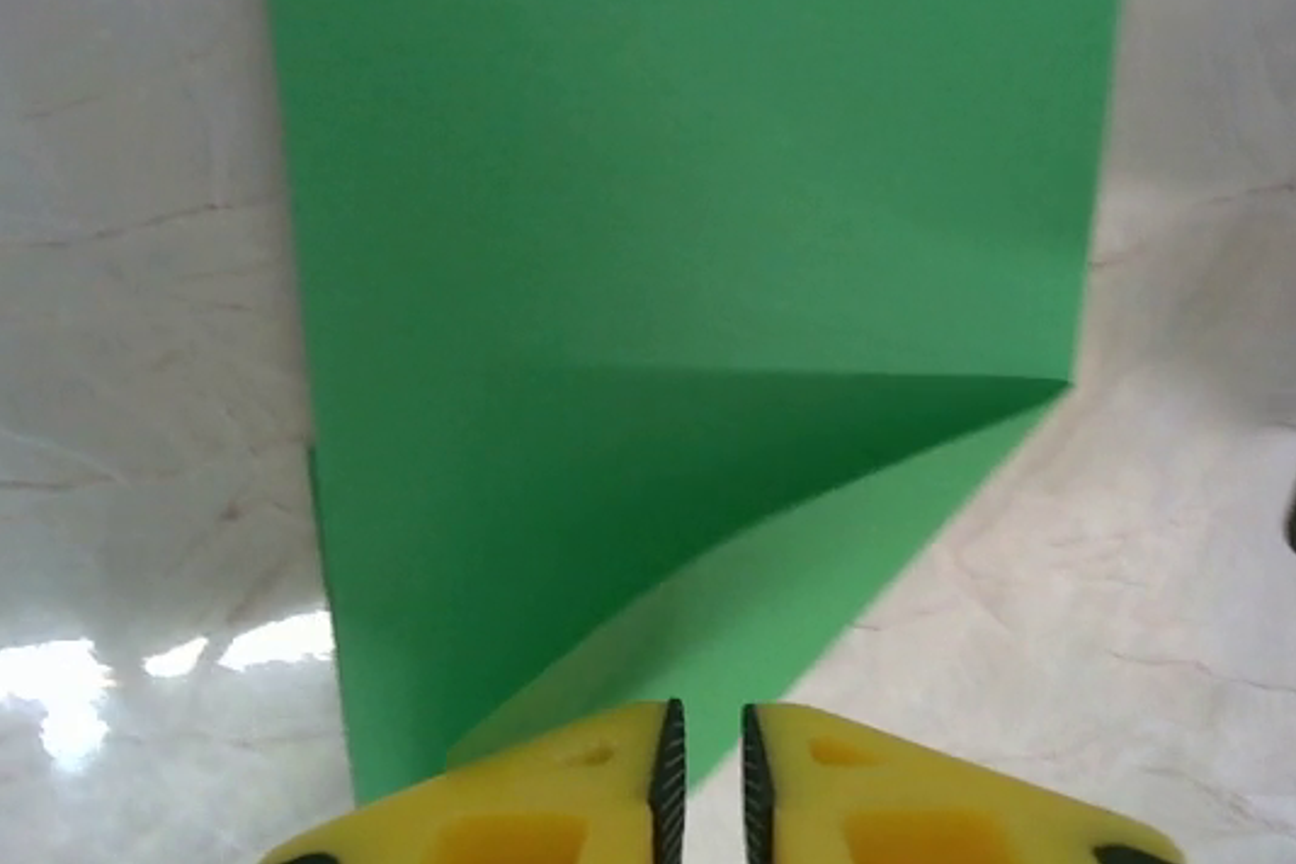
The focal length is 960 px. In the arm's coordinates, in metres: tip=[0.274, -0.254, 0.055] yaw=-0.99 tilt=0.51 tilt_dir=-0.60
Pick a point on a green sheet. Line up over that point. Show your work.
Green sheet: pixel (695, 115)
Spot straight below the gripper: (597, 617)
Error right in the picture ≈ 0.013 m
Error up in the picture ≈ 0.060 m
Picture right, in the arm's axes = (cos(yaw), sin(yaw)) = (cos(-0.99), sin(-0.99)) = (0.549, -0.836)
Picture up, in the arm's axes = (-sin(yaw), cos(yaw)) = (0.836, 0.549)
Move = error right × picture right + error up × picture up = 0.013 × (0.549, -0.836) + 0.060 × (0.836, 0.549) = (0.057, 0.022) m
New position = tip + move = (0.274, -0.254) + (0.057, 0.022) = (0.331, -0.232) m
Distance to move = √(0.057² + 0.022²) = 0.061 m
Already lined up (within 0.02 m)? 0.061 ≥ 0.02, so no
